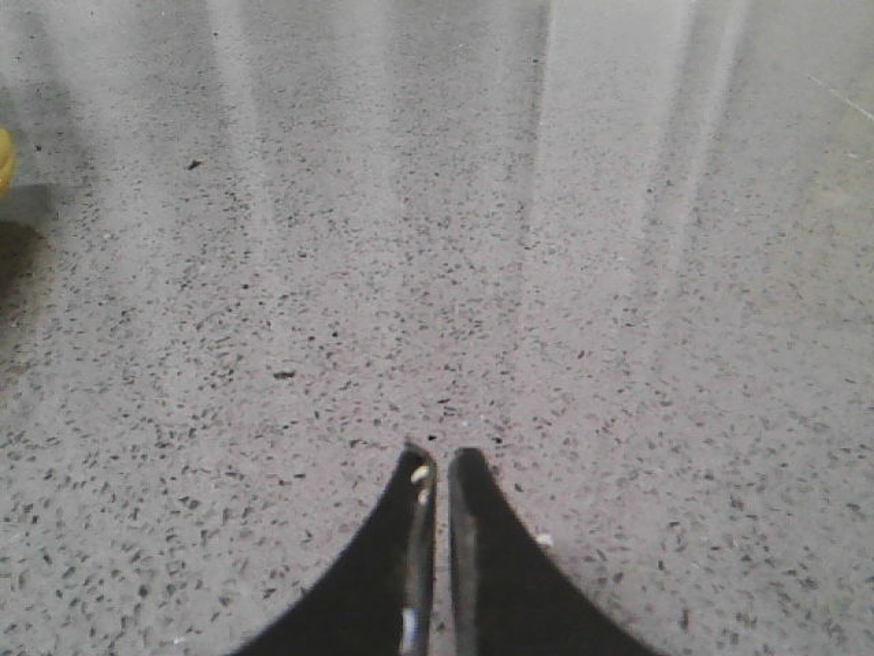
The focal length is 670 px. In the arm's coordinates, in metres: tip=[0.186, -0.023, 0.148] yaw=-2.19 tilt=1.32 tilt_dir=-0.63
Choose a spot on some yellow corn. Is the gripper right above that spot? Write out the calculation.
Yellow corn: pixel (7, 149)
Spot straight below the gripper: (444, 627)
Error right in the picture ≈ -0.167 m
Error up in the picture ≈ 0.178 m
Picture right, in the arm's axes = (cos(yaw), sin(yaw)) = (cos(-2.19), sin(-2.19)) = (-0.580, -0.814)
Picture up, in the arm's axes = (-sin(yaw), cos(yaw)) = (0.814, -0.580)
Move = error right · picture right + error up · picture up = -0.167 · (-0.580, -0.814) + 0.178 · (0.814, -0.580) = (0.242, 0.033) m
Target = tip + move = (0.186, -0.023) + (0.242, 0.033) = (0.428, 0.010) m
Distance to move = √(0.242² + 0.033²) = 0.244 m
Lined up (within 0.02 m)? 0.244 ≥ 0.02, so no
